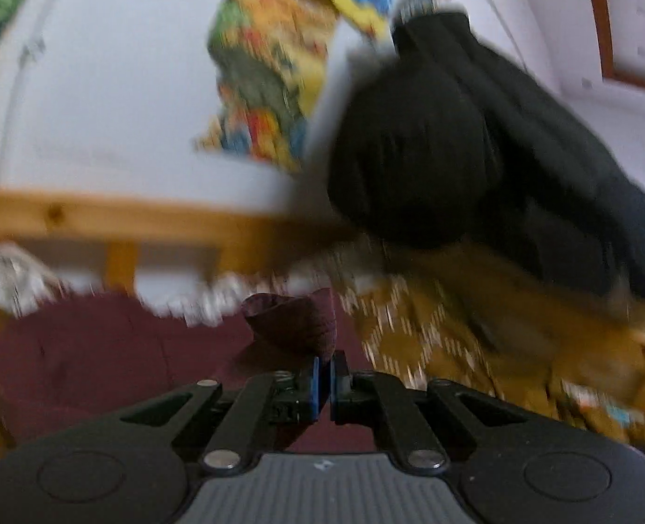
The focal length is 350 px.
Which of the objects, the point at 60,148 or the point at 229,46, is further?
the point at 229,46

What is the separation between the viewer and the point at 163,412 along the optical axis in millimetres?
76

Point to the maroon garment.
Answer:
(293, 324)

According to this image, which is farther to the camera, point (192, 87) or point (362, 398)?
point (192, 87)

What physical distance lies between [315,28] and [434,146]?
0.378 m

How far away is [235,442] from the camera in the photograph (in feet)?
0.206

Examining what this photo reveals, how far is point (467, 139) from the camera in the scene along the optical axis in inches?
17.58

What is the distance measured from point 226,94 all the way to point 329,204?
334mm

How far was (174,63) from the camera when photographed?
439 mm

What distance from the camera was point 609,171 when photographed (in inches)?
16.97

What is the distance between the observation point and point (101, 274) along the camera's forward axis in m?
0.412

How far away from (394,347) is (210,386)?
1.412ft

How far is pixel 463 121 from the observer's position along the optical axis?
1.477 ft

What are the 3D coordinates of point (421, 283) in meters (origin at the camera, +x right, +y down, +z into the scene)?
(0.175, 0.038, 0.596)

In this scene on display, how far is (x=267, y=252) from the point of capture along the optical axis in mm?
596

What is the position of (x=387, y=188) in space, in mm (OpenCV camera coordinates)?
(92, -106, 483)

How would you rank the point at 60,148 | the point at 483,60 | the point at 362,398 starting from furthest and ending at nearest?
the point at 483,60 > the point at 60,148 > the point at 362,398

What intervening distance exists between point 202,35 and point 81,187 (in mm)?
304
